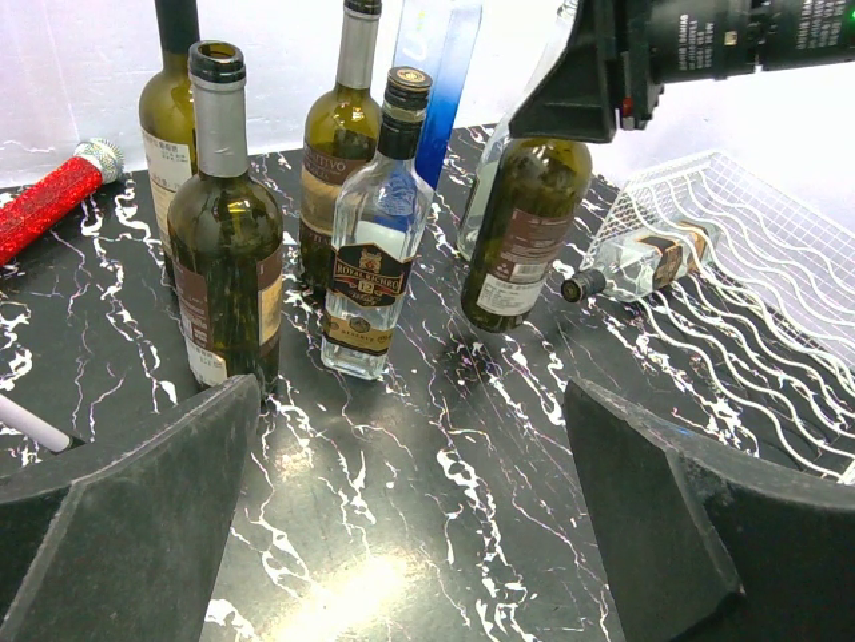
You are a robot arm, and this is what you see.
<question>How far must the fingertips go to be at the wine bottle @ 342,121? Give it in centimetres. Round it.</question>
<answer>roughly 35 cm</answer>
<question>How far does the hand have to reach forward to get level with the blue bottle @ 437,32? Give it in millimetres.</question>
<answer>roughly 438 mm</answer>
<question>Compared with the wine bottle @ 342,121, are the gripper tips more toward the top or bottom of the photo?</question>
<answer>bottom</answer>
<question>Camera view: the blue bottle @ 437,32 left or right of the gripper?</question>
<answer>right</answer>
